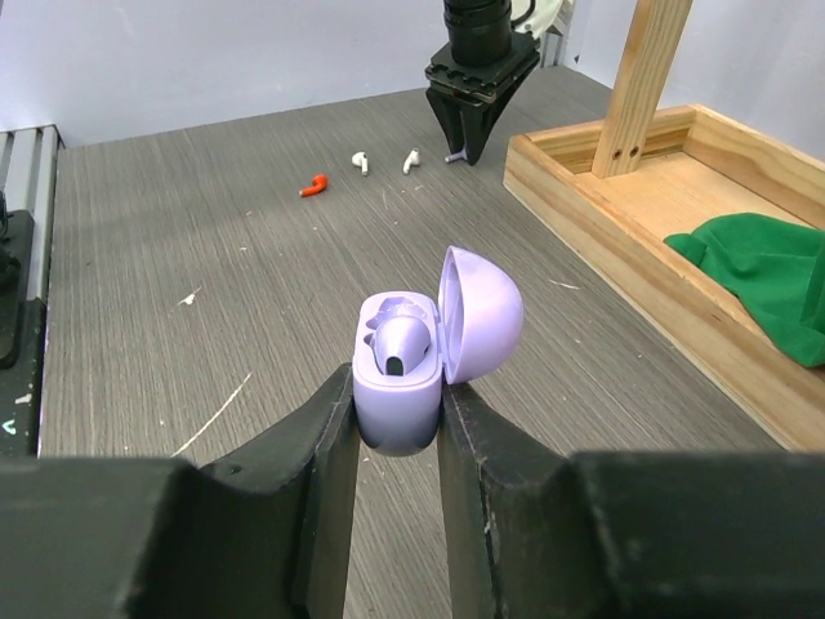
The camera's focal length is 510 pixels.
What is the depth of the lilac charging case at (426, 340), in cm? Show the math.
Real size ≈ 4.5 cm
Edge pixels: (357, 415), (495, 266)
Size in the image = sqrt((495 - 357)^2 + (415 - 266)^2) = 203 px
Distance from the camera = focal length * real size / size in the image = 510 * 4.5 / 203 = 11.3 cm
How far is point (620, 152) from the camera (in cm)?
49.7
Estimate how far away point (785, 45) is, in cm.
52.6
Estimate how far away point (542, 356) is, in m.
0.346
